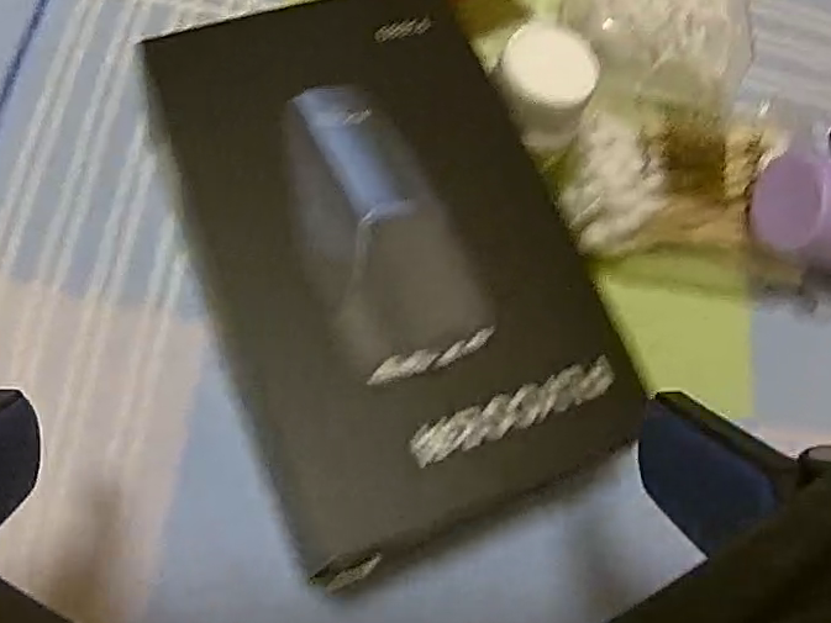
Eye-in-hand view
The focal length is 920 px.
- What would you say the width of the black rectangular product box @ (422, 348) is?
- Around 79 mm across.
